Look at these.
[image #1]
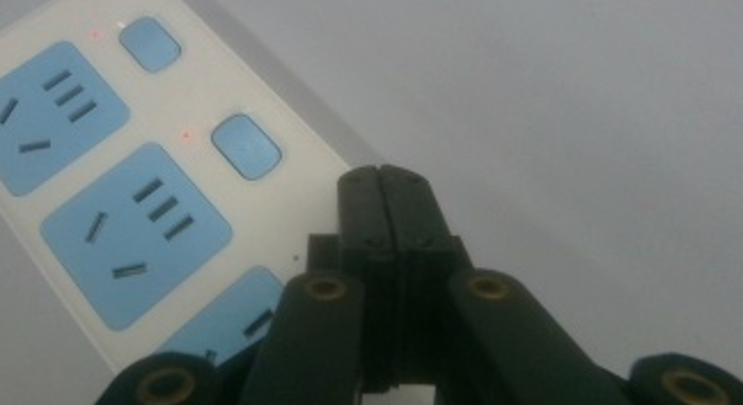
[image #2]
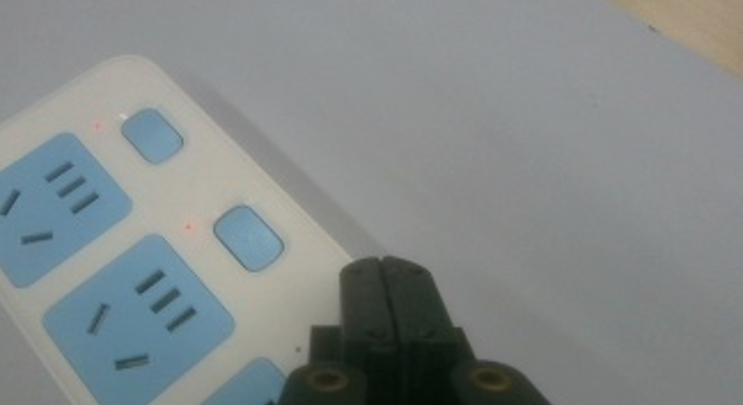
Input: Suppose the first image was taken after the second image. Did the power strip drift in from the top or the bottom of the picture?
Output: the bottom
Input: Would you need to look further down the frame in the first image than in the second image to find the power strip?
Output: no
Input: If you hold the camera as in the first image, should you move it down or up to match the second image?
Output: up
